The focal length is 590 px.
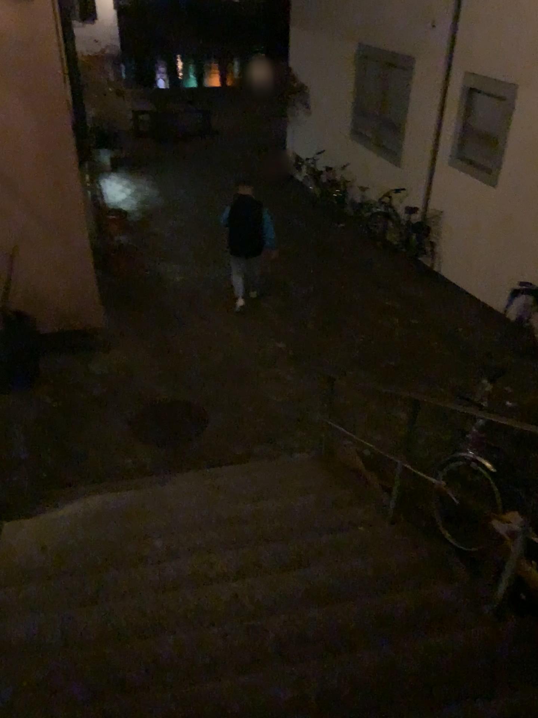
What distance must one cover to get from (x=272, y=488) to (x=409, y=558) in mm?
1410

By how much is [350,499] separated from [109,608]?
183 centimetres

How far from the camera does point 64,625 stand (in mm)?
2531

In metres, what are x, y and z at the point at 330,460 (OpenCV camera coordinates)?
(0.50, 0.86, 4.70)

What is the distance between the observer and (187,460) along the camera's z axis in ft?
15.7

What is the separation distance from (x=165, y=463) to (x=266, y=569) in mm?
1996

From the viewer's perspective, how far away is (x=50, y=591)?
2844 mm

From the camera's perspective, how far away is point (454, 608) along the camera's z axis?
2391 millimetres

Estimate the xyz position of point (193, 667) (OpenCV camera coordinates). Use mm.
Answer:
(-270, 1145, 2152)

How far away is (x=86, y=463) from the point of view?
4738 mm

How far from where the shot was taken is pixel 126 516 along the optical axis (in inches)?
150

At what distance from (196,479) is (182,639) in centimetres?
216

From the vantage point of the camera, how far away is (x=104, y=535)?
3533 millimetres

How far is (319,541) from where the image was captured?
129 inches

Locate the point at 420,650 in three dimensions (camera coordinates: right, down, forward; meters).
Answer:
(0.54, 1.06, 2.10)

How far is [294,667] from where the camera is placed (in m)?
2.10
